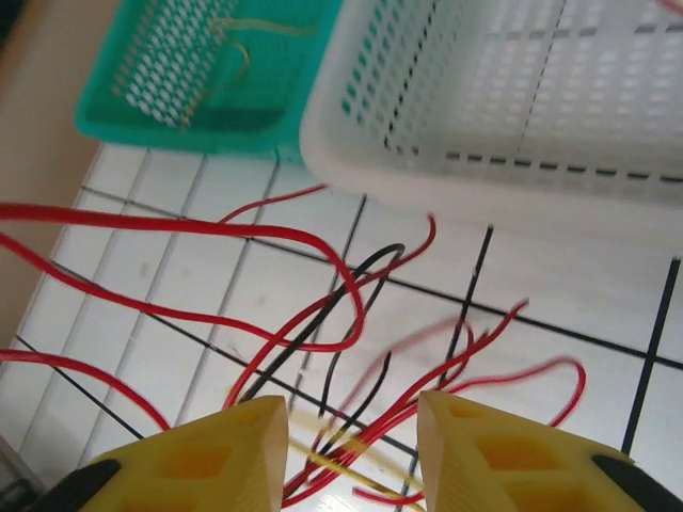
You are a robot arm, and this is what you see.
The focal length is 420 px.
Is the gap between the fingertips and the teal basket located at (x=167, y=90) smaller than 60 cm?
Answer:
Yep.
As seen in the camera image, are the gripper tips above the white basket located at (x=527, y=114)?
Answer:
Nope.
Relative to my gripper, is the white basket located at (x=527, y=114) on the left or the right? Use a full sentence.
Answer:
To center on the white basket located at (x=527, y=114), the arm must translate right.
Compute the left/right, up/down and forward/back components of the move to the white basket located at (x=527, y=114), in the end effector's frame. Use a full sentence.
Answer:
In the end effector's own frame, reaching the white basket located at (x=527, y=114) takes a move of 12.2 cm right, 3.4 cm up and 22.8 cm forward.
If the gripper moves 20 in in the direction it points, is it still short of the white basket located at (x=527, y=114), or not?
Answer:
Nope.
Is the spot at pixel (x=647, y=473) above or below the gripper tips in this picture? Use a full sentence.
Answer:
The spot at pixel (x=647, y=473) appears below the gripper tips in the picture.
